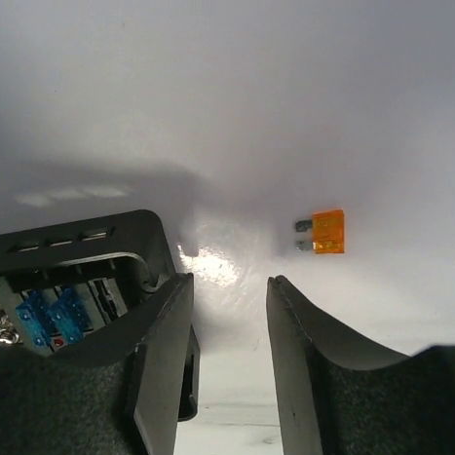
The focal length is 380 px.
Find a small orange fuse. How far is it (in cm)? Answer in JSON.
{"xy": [325, 224], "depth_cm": 15.2}
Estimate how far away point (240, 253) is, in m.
0.161
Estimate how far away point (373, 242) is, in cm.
15.9
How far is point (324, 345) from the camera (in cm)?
7.9
